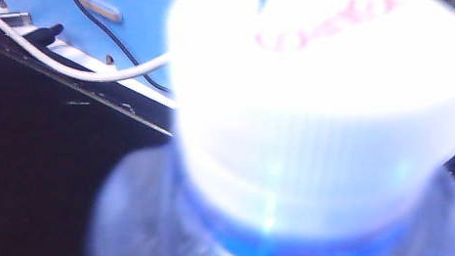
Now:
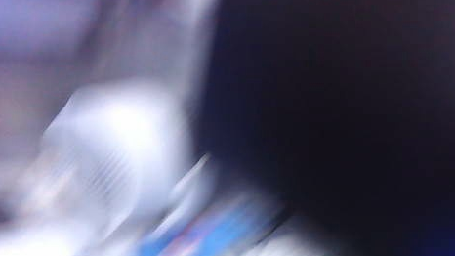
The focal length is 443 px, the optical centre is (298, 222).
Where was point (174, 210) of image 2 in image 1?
out of view
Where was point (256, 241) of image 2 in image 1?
out of view
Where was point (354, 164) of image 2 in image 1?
out of view
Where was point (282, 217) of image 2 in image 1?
out of view
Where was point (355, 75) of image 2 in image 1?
out of view
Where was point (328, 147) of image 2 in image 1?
out of view
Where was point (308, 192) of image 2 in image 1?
out of view
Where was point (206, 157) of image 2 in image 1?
out of view
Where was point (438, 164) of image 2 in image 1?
out of view
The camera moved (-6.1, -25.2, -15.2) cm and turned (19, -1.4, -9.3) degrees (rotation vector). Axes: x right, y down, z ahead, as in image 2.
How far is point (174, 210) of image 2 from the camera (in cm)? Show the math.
Match in image 1: out of view, so can't triangulate
Depth by eye ~ 66.4 cm
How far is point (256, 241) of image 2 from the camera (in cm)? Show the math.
Match in image 1: out of view, so can't triangulate
Depth by eye ~ 60.9 cm
